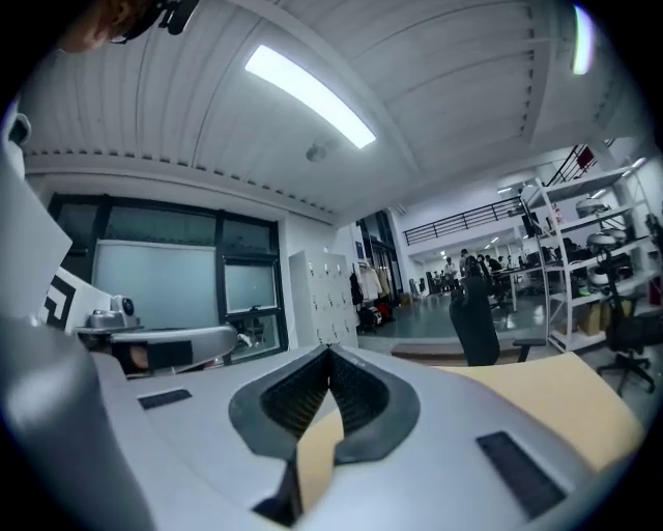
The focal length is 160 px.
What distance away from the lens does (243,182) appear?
1.83 meters

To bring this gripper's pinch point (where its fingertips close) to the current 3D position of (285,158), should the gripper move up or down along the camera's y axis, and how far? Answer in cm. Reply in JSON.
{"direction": "up", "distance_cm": 134.7}

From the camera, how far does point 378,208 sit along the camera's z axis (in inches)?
102.08

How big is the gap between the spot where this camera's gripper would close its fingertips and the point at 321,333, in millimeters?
1990

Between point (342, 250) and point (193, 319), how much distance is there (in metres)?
2.80

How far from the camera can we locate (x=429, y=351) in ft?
5.85

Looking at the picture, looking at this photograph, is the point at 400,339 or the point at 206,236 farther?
the point at 400,339

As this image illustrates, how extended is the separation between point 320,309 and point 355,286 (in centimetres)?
121.0

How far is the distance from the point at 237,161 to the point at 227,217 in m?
0.85

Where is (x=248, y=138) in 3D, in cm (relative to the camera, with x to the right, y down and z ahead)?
(-83.2, -131.7, 122.2)

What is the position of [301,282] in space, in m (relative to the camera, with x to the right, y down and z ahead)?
(-0.366, 0.194, 2.029)

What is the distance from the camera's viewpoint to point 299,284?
2.06m

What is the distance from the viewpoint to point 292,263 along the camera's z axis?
2.17 metres

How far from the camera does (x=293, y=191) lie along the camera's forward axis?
225.2 centimetres

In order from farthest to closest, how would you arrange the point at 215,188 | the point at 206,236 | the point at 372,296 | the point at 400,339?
the point at 372,296 → the point at 400,339 → the point at 206,236 → the point at 215,188

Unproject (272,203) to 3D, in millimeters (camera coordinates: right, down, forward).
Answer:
(-844, -949, 2158)

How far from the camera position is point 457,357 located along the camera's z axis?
1447mm

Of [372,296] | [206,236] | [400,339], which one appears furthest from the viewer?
[372,296]

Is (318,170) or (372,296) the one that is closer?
(318,170)

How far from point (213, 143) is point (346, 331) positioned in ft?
9.49

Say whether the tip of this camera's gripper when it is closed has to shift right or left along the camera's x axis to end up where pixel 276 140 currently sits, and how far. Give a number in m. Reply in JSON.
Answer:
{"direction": "left", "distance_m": 0.556}

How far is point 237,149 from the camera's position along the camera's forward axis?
132.4cm

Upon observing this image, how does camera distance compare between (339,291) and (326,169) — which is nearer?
(326,169)

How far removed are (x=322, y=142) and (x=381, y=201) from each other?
1436mm

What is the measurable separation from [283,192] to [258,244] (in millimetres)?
916

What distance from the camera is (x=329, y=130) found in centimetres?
130.2

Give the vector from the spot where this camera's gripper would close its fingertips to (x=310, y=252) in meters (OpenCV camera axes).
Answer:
(-0.255, -0.256, 1.957)
